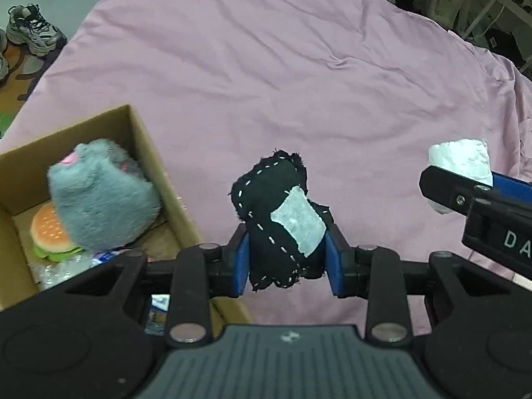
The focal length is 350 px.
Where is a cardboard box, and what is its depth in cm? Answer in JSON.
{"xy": [9, 187], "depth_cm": 21.4}
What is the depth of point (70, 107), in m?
0.32
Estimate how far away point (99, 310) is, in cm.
6.0
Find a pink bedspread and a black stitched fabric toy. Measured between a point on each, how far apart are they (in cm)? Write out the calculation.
Pink bedspread: at (235, 70), depth ≈ 41.8 cm
Black stitched fabric toy: at (286, 226), depth ≈ 12.9 cm
Difference across the image ≈ 14.4 cm
Depth difference = 41.8 - 12.9 = 28.9 cm
Total distance = √(difference across the image² + depth difference²) = √(14.4² + 28.9²) = 32.3 cm
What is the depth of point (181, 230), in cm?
24.9
